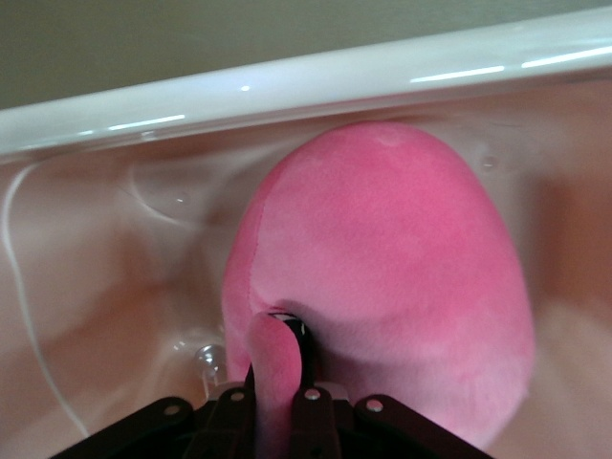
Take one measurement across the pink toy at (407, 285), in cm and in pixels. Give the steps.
True span: about 13.7 cm
Edges: (223, 294), (522, 280)
Span in the image = sqrt((522 - 223)^2 + (294 - 280)^2) = 299 px
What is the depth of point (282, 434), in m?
0.105
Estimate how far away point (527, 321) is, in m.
0.167
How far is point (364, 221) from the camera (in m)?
0.150
